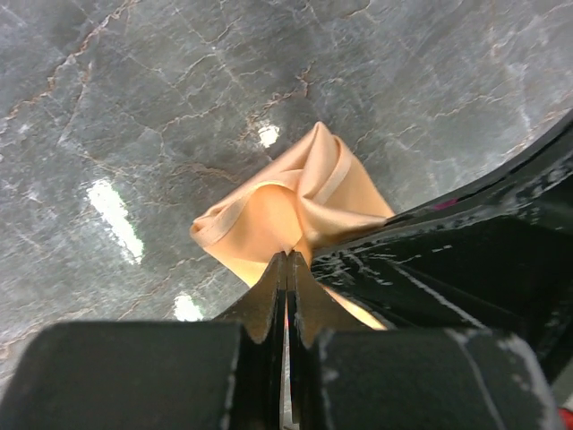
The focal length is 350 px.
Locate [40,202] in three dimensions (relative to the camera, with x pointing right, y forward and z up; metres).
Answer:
(-0.106, 0.146, 0.006)

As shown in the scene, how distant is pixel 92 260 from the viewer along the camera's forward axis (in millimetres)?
160

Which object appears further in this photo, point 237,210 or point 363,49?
point 363,49

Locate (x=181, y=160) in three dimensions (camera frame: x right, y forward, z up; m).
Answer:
(-0.050, 0.158, 0.025)

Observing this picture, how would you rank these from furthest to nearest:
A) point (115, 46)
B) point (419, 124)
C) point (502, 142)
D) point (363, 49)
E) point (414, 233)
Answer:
point (502, 142)
point (419, 124)
point (363, 49)
point (115, 46)
point (414, 233)

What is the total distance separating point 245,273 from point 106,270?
66mm

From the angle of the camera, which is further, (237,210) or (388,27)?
(388,27)

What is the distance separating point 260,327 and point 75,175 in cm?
11.9

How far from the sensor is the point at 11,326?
159 mm

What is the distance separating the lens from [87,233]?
0.16 m

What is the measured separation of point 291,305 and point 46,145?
12.2 cm

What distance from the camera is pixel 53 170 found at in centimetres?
14.4

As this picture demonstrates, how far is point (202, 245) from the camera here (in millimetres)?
150

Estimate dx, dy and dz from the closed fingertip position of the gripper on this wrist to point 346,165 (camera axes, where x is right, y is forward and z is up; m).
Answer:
(0.026, 0.005, 0.041)

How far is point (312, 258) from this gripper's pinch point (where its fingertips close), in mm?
12

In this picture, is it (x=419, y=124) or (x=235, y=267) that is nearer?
(x=235, y=267)

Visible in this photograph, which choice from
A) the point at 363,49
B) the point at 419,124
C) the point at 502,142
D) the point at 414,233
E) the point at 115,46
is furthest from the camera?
the point at 502,142

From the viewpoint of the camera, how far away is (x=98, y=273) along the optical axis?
0.16 m

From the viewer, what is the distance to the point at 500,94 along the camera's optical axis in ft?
0.65

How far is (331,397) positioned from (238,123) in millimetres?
145

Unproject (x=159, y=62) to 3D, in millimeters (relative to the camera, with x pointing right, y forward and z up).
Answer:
(-54, 143, 63)

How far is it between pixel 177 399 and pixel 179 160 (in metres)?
0.14

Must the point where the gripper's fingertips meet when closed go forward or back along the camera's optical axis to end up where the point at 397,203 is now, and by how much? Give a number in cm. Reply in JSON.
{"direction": "forward", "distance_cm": 5.0}

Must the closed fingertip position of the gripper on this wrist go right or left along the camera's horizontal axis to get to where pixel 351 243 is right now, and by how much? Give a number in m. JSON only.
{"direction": "right", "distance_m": 0.024}

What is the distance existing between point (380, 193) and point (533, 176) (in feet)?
0.37

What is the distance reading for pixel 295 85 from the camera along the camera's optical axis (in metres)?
0.16

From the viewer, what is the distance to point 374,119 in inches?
7.05
